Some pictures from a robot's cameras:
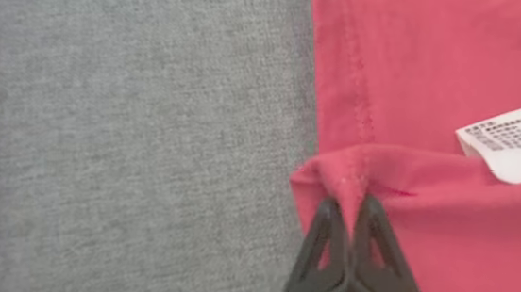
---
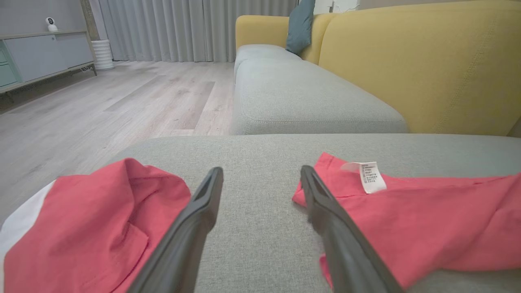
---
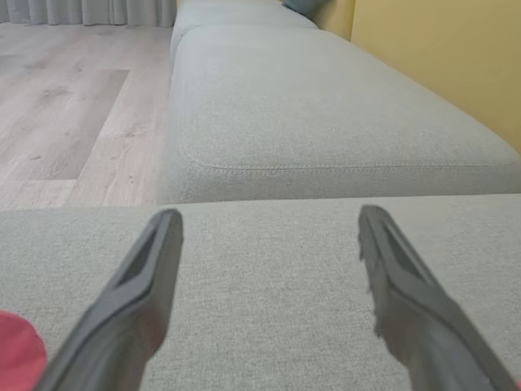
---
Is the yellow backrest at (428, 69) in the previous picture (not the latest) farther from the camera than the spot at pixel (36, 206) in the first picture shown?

yes

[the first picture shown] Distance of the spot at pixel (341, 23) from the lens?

approx. 13.5 centimetres

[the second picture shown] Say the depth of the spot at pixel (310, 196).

approx. 8.9 centimetres

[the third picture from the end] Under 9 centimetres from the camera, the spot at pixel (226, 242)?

no

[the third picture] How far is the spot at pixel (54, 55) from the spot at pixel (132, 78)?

approx. 68.8 centimetres

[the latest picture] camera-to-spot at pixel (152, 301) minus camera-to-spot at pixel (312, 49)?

approx. -109.8 centimetres

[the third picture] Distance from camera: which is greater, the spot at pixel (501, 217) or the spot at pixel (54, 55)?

the spot at pixel (54, 55)

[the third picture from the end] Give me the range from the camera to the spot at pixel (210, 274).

approx. 11.7 centimetres

